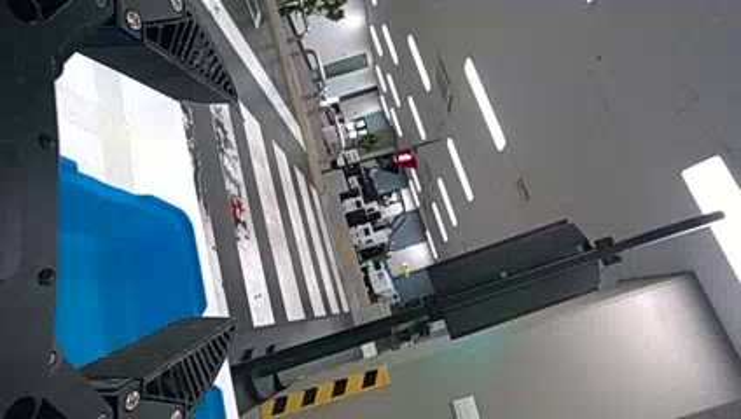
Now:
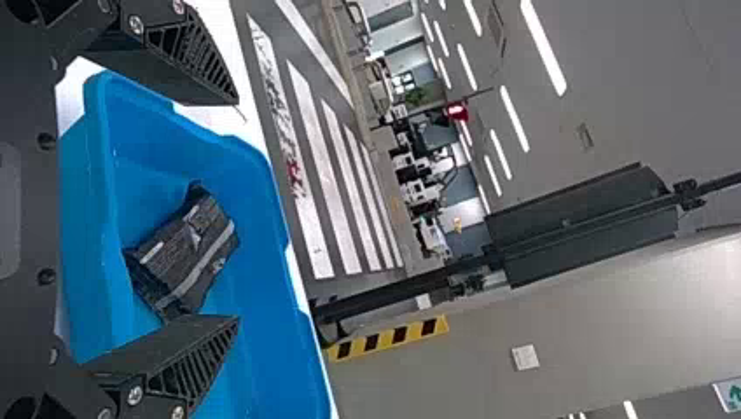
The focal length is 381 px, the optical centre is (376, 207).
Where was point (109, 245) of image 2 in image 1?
out of view
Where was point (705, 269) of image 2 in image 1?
[625, 319]
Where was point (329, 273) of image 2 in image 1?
[269, 320]
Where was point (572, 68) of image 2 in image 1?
[509, 126]
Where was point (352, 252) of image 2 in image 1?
[295, 298]
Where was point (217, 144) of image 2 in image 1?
[131, 203]
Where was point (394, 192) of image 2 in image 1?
[342, 235]
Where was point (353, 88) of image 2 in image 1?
[306, 130]
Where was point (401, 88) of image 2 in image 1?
[354, 133]
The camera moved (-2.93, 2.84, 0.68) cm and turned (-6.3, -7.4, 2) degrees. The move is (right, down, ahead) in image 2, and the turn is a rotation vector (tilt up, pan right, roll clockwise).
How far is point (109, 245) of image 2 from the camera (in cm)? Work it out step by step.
In image 1: out of view, so can't triangulate
Depth by eye ≈ 23.0 cm
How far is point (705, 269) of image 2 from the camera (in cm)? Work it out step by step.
In image 1: (625, 319)
Lens distortion: small
Corrected for the turn = (625, 319) rotated by (6.3, 7.4, -2) degrees = (698, 273)
Disparity in x = 698 − 705 = -7 px, too small to triangulate
Depth by eye ≈ 201.8 cm
